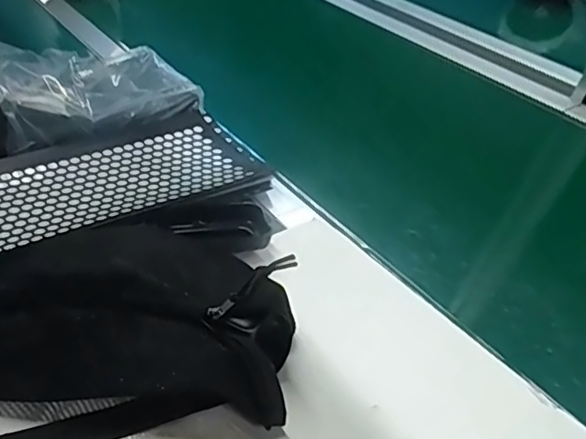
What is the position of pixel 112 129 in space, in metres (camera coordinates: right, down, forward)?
(-0.189, -0.093, 0.561)

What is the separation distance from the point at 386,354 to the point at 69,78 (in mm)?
456

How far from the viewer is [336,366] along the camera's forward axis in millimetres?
391

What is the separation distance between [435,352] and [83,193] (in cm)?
32.7

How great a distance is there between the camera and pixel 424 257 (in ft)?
1.718

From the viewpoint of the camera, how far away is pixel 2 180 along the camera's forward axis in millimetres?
480

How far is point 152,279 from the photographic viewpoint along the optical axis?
1.221ft

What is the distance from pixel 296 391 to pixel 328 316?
0.066 meters

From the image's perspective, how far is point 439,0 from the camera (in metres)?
1.752

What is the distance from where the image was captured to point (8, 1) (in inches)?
46.66

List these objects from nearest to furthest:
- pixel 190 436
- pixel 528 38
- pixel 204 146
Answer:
pixel 190 436 < pixel 204 146 < pixel 528 38

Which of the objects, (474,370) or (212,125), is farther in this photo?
(212,125)

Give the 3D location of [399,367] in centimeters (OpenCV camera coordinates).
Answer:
(7.4, 10.8, 40.0)

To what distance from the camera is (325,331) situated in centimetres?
41.0

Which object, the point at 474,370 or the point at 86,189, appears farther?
the point at 86,189

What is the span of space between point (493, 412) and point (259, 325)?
170 millimetres

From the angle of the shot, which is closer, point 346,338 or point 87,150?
point 346,338

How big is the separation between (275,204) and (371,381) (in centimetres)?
23.9

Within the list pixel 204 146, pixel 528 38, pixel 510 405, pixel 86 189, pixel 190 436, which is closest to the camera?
pixel 190 436

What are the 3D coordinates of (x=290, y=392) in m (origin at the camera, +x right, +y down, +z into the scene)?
(-0.002, 0.122, 0.374)

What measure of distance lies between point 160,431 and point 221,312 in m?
0.089

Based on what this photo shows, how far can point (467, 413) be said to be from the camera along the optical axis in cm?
38.4

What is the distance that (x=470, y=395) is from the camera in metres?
0.396
